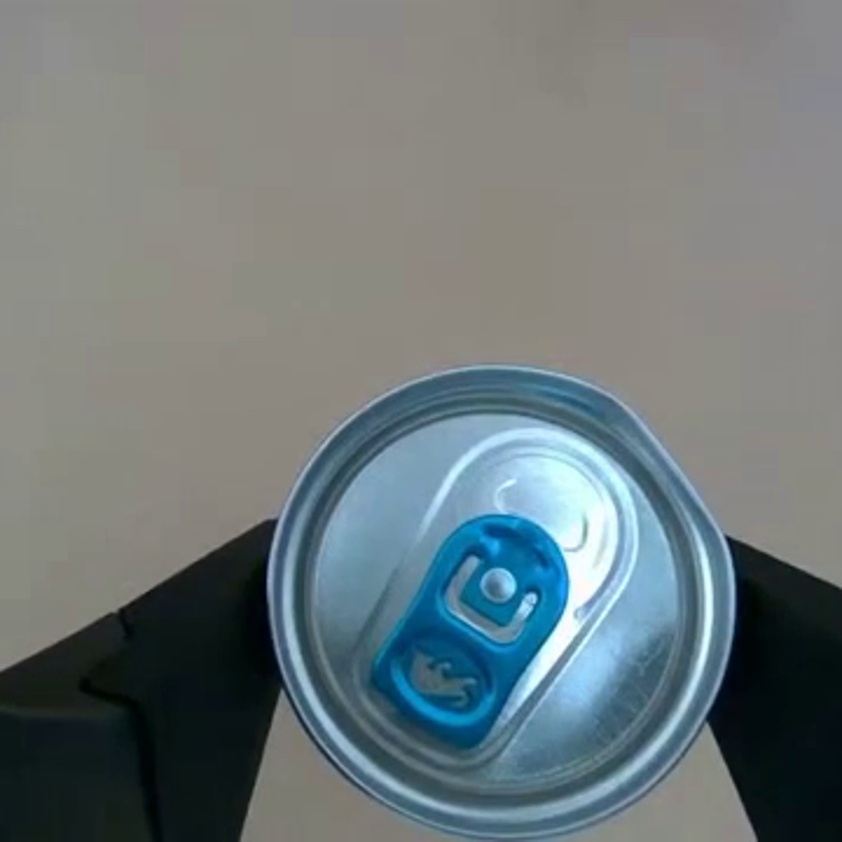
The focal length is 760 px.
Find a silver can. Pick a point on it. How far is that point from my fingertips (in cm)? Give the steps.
Where the fingertips would meet: pixel (491, 553), depth ≈ 10.9 cm
Silver can: pixel (501, 562), depth ≈ 8.2 cm
Forward = object depth - fingertip depth = 8.2 - 10.9 = -2.7 cm
Right of the fingertips ≈ -0.1 cm
Down from the fingertips ≈ -0.4 cm
Total distance = √(forward² + right² + down²) = √((-2.7)² + (-0.1)² + (-0.4)²) = 2.7 cm
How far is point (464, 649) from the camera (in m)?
0.080
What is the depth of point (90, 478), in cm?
22.6
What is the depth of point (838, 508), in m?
0.241
